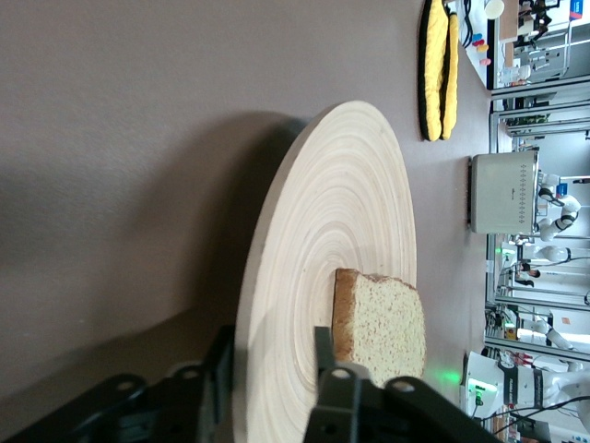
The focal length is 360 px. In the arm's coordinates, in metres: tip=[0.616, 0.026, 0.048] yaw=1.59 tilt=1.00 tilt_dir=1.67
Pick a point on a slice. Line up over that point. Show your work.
Slice: at (378, 318)
Going straight down, the gripper lands at: (262, 357)
Gap right in the image ≈ 0.164 m
Gap up in the image ≈ -0.022 m (measured parallel to the ground, though from here the point appears above the landing spot)
Image right, in the arm's axes = (cos(yaw), sin(yaw)) = (cos(1.59), sin(1.59)) = (-0.019, 1.000)
Image up, in the arm's axes = (-sin(yaw), cos(yaw)) = (-1.000, -0.019)
Move = gap right × image right + gap up × image up = 0.164 × (-0.019, 1.000) + (-0.022) × (-1.000, -0.019) = (0.019, 0.164) m
Goal = tip + move = (0.616, 0.026) + (0.019, 0.164) = (0.635, 0.190) m
Distance to move = √(0.019² + 0.164²) = 0.165 m
Already lined up (within 0.02 m)? 0.165 ≥ 0.02, so no
